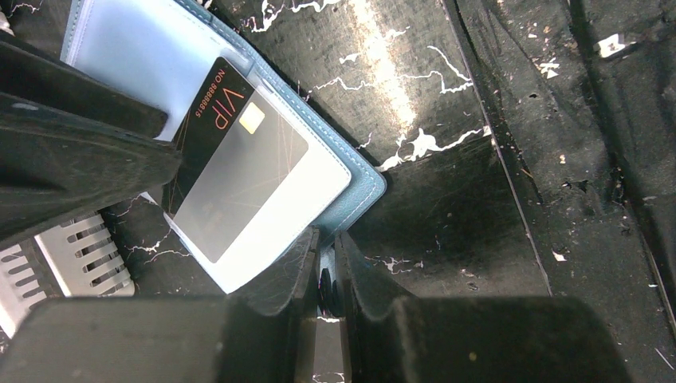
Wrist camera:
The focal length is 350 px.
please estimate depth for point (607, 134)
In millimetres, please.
About 112 mm.
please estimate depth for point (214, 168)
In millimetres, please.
About 156 mm.
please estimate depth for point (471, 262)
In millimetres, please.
About 136 mm.
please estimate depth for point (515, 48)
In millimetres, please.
About 114 mm.
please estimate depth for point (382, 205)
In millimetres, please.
About 144 mm.
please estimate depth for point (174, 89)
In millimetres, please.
About 156 mm.
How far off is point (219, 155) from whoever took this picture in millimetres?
I'd say 153 mm.
